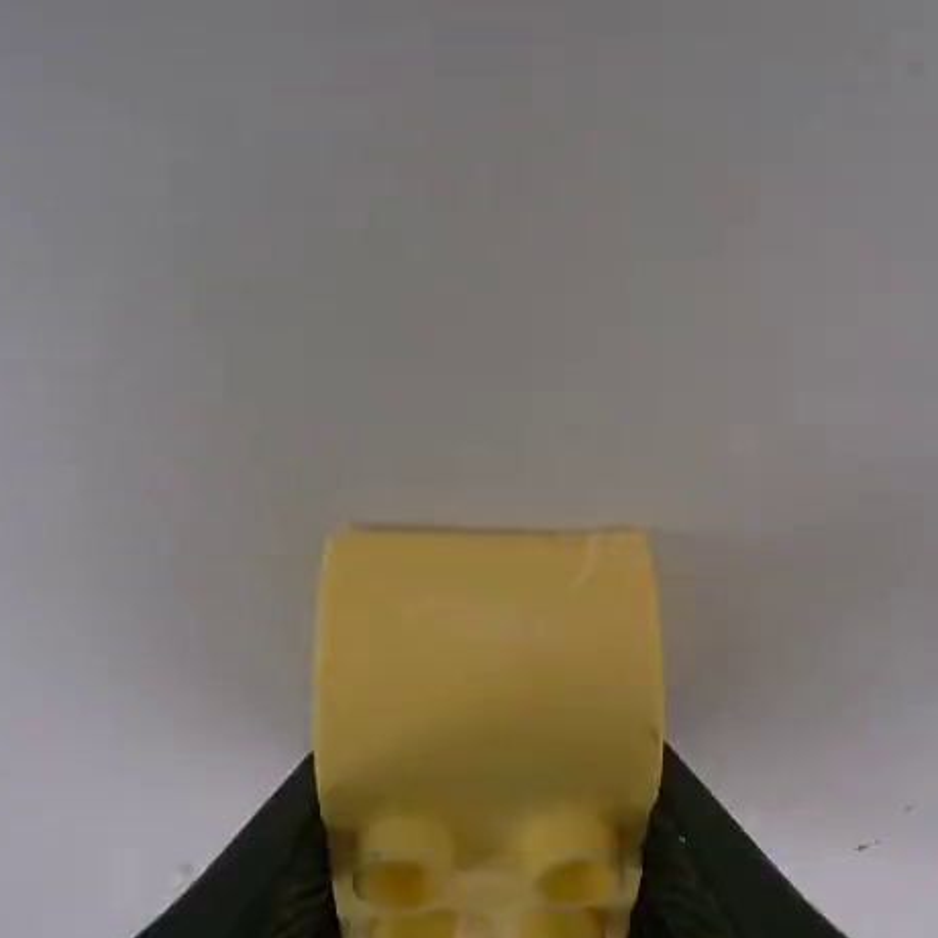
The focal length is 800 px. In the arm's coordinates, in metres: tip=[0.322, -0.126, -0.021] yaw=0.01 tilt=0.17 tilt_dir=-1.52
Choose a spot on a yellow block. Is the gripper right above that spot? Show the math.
Yellow block: at (488, 675)
Spot straight below the gripper: (488, 786)
Offset right in the picture ~ -0.001 m
Offset up in the picture ~ 0.028 m
Picture right, in the arm's axes = (cos(yaw), sin(yaw)) = (cos(0.01), sin(0.01)) = (1.000, 0.010)
Picture up, in the arm's axes = (-sin(yaw), cos(yaw)) = (-0.010, 1.000)
Move = offset right * picture right + offset up * picture up = -0.001 * (1.000, 0.010) + 0.028 * (-0.010, 1.000) = (-0.001, 0.028) m
Target = tip + move = (0.322, -0.126) + (-0.001, 0.028) = (0.321, -0.098) m
Length of the move = sqrt((-0.001)**2 + 0.028**2) = 0.028 m
Lined up (within 0.02 m)? 0.028 >= 0.02, so no
